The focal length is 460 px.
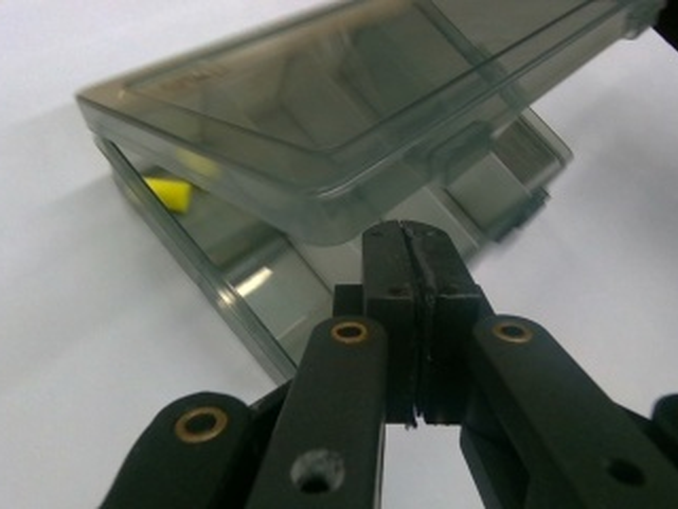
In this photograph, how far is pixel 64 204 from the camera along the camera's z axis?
0.197 meters

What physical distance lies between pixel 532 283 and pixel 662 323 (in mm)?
95

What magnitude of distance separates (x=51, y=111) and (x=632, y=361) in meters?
0.328

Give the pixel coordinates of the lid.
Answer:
[350,96]

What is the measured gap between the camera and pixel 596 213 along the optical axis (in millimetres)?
298

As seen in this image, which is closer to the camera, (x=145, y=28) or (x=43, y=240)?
(x=43, y=240)

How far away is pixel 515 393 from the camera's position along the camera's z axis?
2.35 inches

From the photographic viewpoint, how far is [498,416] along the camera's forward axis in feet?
0.208

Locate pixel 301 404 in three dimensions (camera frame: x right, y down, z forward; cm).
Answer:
(-0.5, 1.9, 6.0)

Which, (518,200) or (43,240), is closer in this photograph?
(43,240)

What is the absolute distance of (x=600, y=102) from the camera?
0.348 metres

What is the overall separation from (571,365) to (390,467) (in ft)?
0.488

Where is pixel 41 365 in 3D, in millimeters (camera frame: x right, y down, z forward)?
(-109, 41, 171)

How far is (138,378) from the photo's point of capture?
17.9 centimetres

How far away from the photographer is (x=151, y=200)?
171 mm

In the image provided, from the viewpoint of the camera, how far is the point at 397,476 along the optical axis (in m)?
0.193

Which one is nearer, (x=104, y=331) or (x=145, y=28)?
(x=104, y=331)

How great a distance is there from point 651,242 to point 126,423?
0.326m
